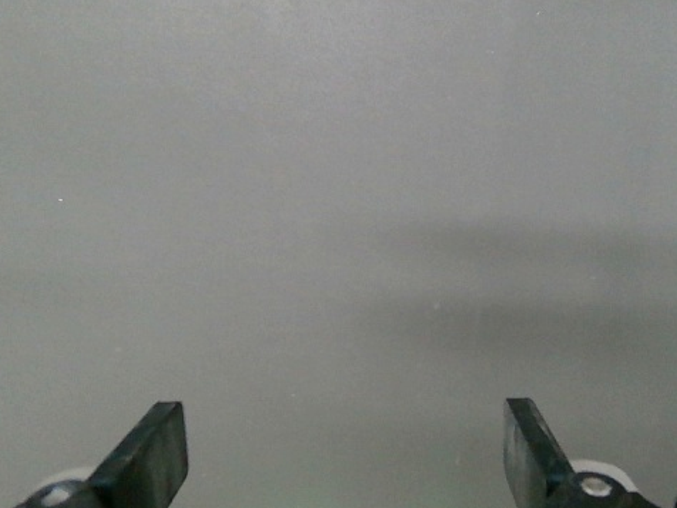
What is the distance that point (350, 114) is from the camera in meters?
0.510

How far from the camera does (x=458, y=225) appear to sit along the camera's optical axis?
528mm

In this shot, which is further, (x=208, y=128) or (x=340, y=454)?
(x=340, y=454)

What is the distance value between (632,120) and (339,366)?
14.79 inches

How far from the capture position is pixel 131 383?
0.623 m

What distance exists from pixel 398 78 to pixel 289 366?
0.314 meters

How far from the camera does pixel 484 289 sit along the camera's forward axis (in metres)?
0.544

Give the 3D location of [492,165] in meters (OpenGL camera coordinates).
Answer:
(0.146, 0.083, -0.508)

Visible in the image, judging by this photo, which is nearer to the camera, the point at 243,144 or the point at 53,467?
the point at 243,144

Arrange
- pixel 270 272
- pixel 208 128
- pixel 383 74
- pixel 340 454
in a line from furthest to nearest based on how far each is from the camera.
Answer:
pixel 340 454
pixel 270 272
pixel 208 128
pixel 383 74

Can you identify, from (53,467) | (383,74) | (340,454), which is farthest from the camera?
(53,467)

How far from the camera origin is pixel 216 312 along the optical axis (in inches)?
23.07

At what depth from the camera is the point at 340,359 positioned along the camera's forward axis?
23.04 inches

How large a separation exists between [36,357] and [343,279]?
35.1 cm

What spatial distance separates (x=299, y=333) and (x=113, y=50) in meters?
0.327

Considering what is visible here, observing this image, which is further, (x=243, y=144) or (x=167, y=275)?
(x=167, y=275)

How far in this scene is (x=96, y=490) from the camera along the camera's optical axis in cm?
11.9

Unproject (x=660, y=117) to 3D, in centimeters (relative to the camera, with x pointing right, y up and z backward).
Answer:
(29.5, 12.5, -47.6)

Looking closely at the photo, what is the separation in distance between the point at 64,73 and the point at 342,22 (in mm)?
269

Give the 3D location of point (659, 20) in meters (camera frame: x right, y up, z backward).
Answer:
(0.282, 0.205, -0.453)

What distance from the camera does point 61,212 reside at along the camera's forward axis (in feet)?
1.886

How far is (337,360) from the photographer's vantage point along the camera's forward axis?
0.586 m

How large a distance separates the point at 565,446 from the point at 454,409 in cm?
12.7
